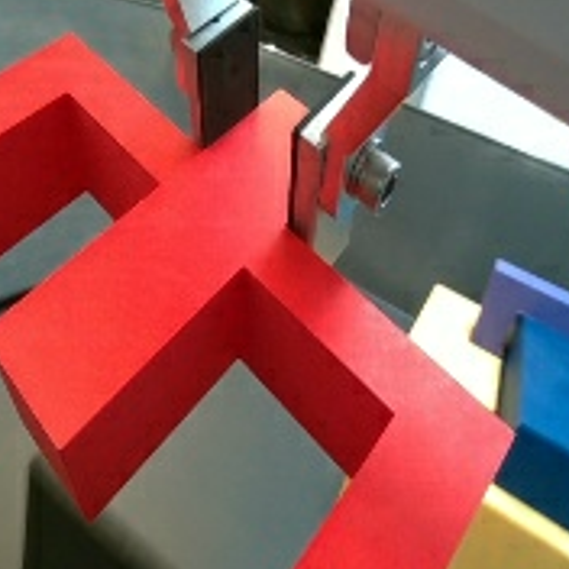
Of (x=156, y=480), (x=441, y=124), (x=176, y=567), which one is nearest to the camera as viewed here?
(x=176, y=567)

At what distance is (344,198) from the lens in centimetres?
11.9

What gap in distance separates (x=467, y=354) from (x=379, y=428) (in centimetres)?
26.4

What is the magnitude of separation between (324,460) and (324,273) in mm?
204

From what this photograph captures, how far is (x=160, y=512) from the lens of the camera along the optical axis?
0.775 ft

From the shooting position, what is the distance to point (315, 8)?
5.098 meters

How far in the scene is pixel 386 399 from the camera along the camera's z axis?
4.21 inches

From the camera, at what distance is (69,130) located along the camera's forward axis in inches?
5.88

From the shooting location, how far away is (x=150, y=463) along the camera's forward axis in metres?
0.258

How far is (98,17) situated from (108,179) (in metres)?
0.395

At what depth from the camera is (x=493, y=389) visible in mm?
322

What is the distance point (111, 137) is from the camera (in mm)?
137

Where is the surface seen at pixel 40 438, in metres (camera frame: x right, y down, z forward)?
(-0.053, 0.025, 0.104)

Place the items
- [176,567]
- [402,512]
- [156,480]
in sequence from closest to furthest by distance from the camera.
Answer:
[402,512]
[176,567]
[156,480]

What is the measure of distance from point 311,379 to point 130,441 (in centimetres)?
4.3

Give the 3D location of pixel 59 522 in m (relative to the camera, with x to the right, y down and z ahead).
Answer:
(-0.077, 0.061, 0.164)

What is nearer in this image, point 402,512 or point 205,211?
point 402,512

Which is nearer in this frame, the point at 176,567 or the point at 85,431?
the point at 85,431

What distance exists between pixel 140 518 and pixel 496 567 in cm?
16.3

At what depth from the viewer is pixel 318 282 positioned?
120 mm

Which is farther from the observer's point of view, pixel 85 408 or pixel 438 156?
pixel 438 156

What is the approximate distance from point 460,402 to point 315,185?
1.84 inches

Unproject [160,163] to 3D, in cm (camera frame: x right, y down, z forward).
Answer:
(-3.4, -2.4, 13.4)
